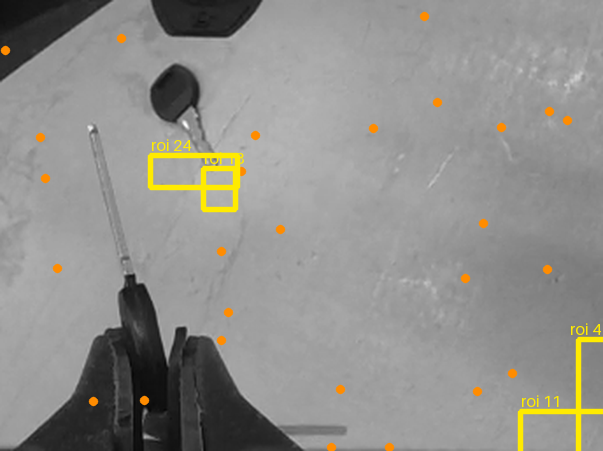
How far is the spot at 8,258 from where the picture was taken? Estimated at 42.9 cm.
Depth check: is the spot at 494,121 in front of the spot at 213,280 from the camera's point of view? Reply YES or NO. YES.
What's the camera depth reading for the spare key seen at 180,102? 36.9 cm from the camera.
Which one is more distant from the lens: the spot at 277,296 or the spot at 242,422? The spot at 277,296 is farther.
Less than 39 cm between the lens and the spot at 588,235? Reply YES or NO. YES.
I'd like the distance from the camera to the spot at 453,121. I'd estimate 29.3 cm.
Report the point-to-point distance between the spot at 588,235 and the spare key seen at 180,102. 19.5 cm or so.
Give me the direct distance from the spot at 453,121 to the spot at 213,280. roughly 12.3 cm
